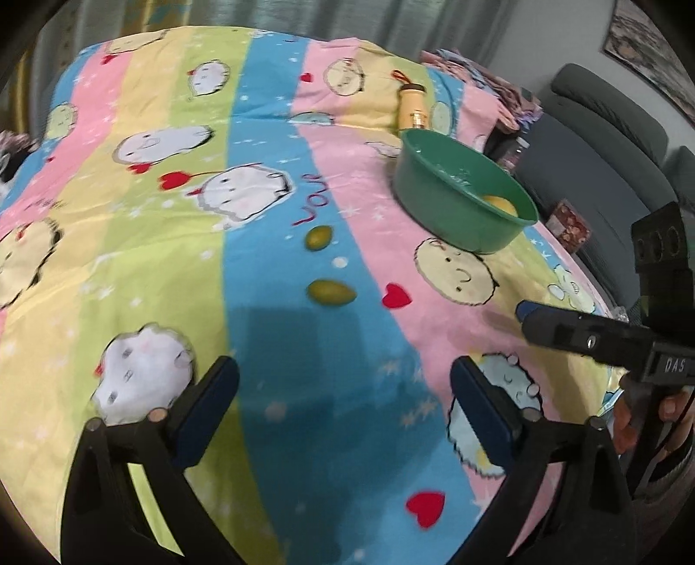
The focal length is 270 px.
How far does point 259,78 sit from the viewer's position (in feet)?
1.24

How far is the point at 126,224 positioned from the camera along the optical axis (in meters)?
0.18

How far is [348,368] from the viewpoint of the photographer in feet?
0.53

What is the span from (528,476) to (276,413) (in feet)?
0.41

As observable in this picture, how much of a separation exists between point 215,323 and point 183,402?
94 mm

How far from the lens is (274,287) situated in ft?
0.62

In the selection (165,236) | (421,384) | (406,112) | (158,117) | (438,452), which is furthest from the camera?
(406,112)

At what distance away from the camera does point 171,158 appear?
0.27 metres

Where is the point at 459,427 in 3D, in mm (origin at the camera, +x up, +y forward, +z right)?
(-94, 147, 73)

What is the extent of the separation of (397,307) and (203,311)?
0.14 meters

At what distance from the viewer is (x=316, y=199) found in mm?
276

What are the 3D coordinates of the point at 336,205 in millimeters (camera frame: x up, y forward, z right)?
(85, 278, -13)

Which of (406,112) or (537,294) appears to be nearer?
(537,294)

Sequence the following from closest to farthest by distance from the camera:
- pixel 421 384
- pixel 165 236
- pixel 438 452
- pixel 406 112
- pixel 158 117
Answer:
1. pixel 438 452
2. pixel 421 384
3. pixel 165 236
4. pixel 158 117
5. pixel 406 112

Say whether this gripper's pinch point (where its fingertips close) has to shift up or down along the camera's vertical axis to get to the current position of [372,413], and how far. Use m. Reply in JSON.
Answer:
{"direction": "down", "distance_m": 0.041}

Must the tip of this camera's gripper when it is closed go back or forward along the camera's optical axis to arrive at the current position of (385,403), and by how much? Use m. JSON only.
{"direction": "forward", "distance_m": 0.018}

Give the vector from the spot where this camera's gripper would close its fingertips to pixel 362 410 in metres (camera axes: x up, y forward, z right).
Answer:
(-0.039, 0.012, 0.008)

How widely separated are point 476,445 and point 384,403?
7.5cm

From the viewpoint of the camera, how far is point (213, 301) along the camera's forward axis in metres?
0.17

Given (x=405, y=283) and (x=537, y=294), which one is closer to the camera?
(x=405, y=283)

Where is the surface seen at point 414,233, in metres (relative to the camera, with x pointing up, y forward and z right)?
(0.056, 0.284, 0.073)

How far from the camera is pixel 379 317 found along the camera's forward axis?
0.642 ft

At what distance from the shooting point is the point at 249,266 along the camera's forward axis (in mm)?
195

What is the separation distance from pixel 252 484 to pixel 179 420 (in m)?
0.07

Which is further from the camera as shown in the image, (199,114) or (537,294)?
(199,114)

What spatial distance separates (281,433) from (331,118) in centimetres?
57.5

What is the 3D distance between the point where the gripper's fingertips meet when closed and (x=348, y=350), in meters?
0.04
